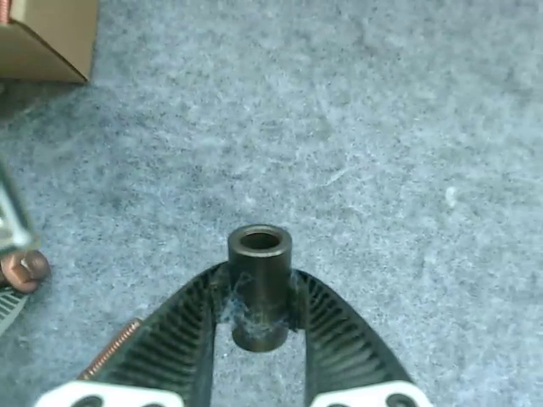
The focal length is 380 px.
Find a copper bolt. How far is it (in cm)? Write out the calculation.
Location: (23, 269)
Edges: (25, 251), (25, 292)
Span in the image = 292 − 251 = 41 px
Physical span ≈ 1.8 cm
Distance from the camera = focal length × physical span / span in the image = 380 × 1.8 / 41 = 16.7 cm
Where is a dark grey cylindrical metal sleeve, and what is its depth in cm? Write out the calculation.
Location: (251, 239)
Edges: (260, 225), (260, 351)
Span in the image = 351 − 225 = 126 px
Physical span ≈ 3.8 cm
Distance from the camera = focal length × physical span / span in the image = 380 × 3.8 / 126 = 11.5 cm
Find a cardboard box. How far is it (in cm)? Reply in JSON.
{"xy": [47, 36], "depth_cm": 14.7}
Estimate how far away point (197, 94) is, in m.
0.182
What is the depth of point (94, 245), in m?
0.174
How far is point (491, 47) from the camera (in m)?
0.183
